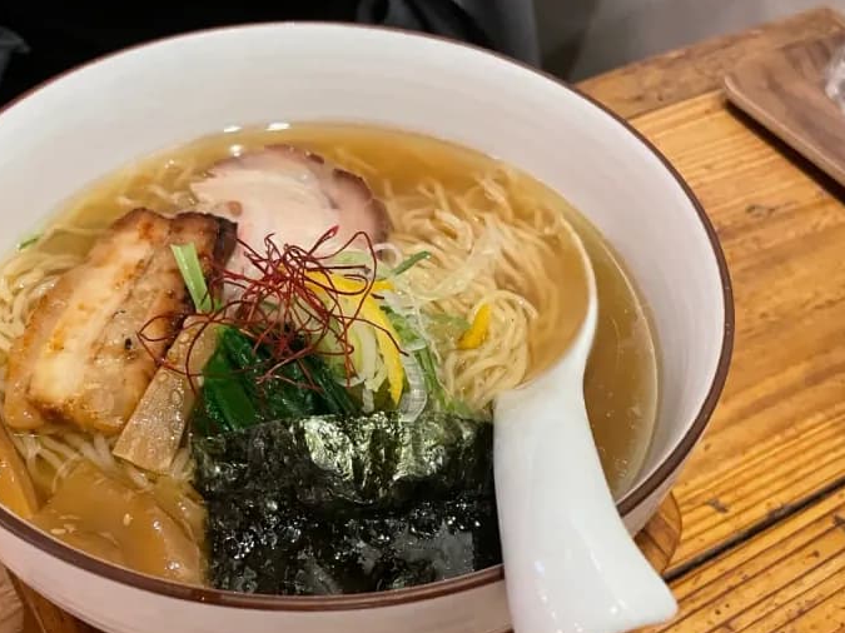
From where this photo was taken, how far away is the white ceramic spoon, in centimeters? 29.5 centimetres
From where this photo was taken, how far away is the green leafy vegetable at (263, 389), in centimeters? 37.0 centimetres
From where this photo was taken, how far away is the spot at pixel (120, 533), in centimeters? 33.8 centimetres
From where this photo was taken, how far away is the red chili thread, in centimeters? 39.2 centimetres
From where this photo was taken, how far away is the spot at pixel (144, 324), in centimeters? 38.1 centimetres
